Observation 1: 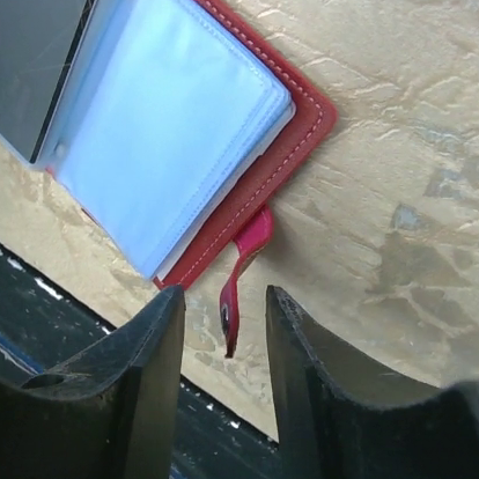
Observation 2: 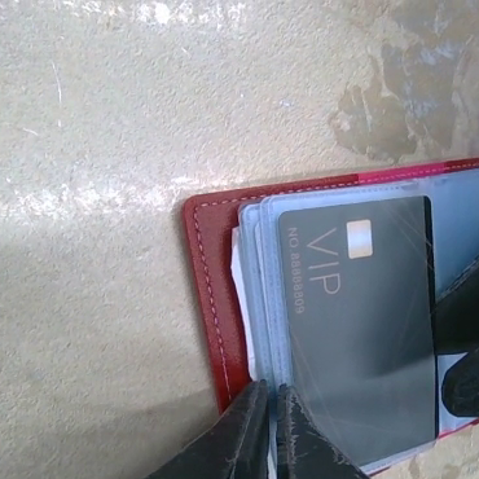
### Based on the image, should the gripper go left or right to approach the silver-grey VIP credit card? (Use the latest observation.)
right

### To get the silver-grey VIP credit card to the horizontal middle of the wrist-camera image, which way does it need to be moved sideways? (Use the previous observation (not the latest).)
right

